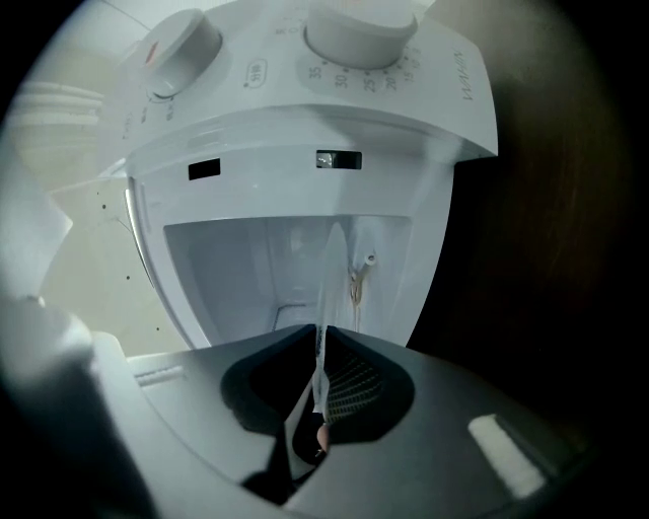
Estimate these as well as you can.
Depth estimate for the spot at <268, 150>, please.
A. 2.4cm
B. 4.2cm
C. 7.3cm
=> C
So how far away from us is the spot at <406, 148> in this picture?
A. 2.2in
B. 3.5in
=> B
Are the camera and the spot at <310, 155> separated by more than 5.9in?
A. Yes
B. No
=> B
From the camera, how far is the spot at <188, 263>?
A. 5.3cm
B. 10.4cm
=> B
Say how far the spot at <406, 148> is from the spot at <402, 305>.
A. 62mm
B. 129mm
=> B
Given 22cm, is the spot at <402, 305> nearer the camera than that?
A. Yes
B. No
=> A
